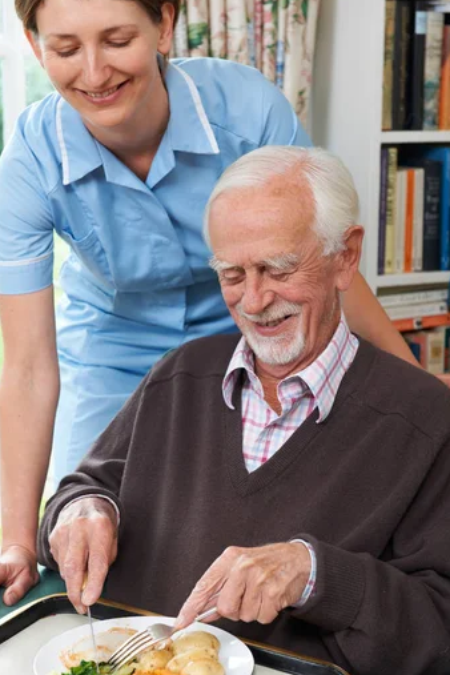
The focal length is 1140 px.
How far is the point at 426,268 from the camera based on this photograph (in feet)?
10.7

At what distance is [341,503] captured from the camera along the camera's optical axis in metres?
1.58

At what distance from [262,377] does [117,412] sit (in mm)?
408

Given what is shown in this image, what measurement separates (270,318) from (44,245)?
0.54 m

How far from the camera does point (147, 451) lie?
1.77 meters

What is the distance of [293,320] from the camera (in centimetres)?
167

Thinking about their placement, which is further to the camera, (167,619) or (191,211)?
(191,211)

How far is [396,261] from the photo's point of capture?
10.5 ft

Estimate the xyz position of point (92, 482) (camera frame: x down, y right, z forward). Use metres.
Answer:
(0.23, -0.21, 1.79)

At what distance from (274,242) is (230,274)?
9 cm

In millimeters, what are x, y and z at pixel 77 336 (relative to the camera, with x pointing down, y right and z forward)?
(-3, -298, 2307)

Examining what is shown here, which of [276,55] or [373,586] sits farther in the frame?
[276,55]

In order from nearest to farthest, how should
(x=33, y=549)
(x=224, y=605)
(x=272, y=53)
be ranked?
(x=224, y=605) < (x=33, y=549) < (x=272, y=53)

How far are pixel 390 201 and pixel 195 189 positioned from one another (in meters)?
1.22

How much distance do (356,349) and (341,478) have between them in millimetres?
234

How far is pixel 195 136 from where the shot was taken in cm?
200

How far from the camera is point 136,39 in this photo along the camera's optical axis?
1751 mm

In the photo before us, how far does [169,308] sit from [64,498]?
0.55m

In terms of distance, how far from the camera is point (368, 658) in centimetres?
141

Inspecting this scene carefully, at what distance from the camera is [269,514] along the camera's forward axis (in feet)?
5.28

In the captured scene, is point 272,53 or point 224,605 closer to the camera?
point 224,605

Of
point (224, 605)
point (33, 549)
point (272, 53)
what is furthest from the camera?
point (272, 53)

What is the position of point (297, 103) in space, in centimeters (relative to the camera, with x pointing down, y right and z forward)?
(-64, 20, 309)
